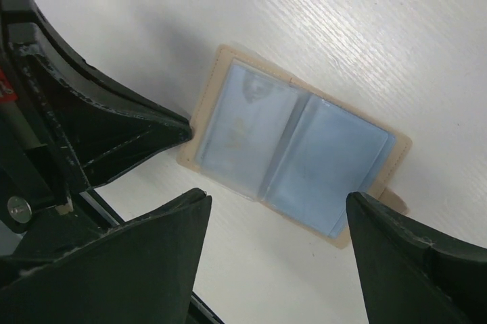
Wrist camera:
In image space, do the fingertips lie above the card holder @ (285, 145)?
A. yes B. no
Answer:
B
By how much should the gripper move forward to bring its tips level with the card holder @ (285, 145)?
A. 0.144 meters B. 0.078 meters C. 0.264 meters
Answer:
B
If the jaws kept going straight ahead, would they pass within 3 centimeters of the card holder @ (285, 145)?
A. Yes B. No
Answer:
B
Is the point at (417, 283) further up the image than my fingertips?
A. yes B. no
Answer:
B
